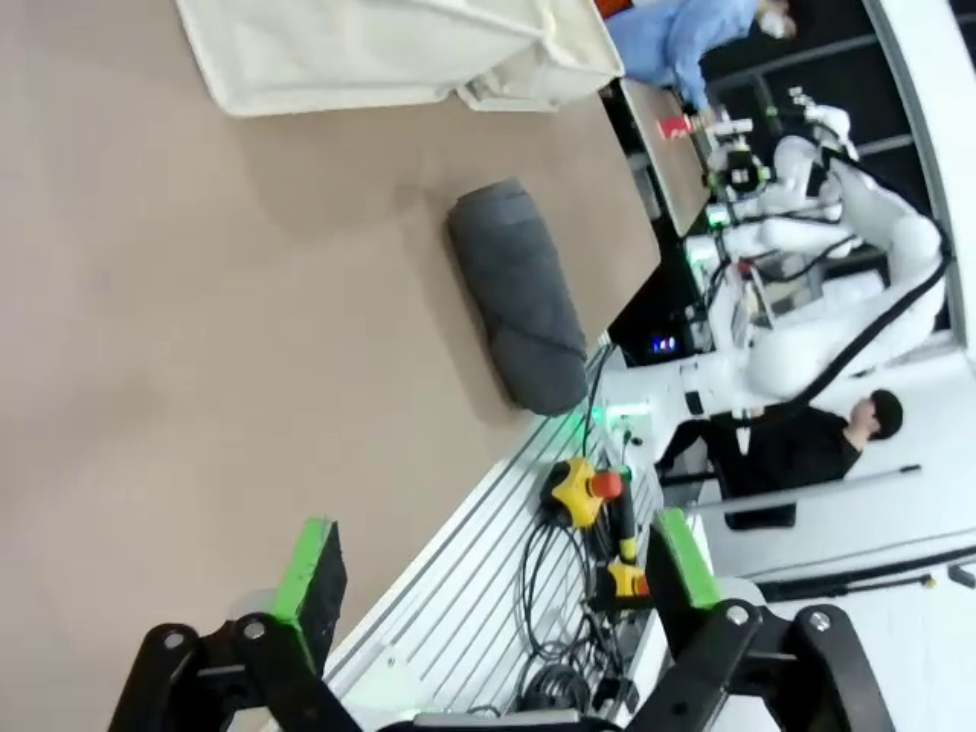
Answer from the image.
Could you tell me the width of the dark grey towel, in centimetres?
7.5
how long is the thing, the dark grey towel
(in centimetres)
20.1
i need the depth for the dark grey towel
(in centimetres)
44.2
